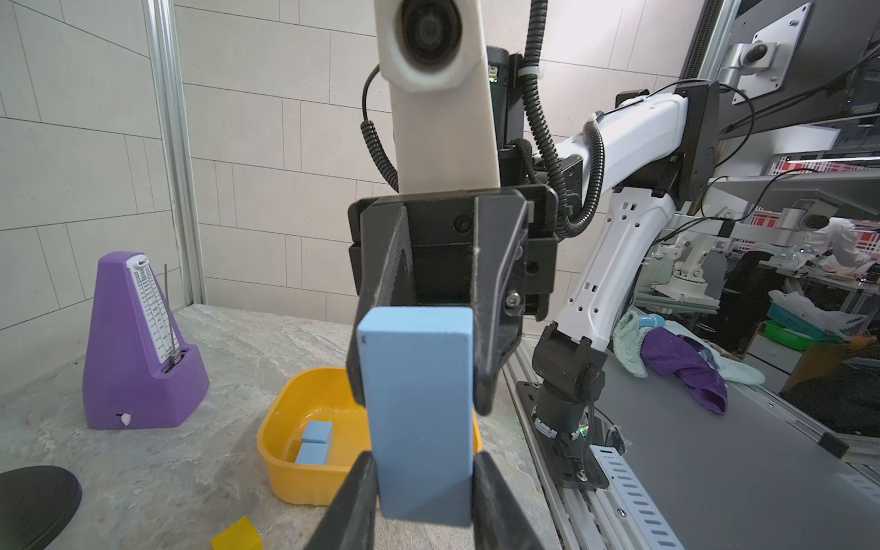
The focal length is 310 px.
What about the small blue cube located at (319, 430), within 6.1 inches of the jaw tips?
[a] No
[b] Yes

a

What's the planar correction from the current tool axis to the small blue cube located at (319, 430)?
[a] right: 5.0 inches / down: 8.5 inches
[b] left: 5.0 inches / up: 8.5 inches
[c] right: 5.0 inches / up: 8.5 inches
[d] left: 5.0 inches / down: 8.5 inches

d

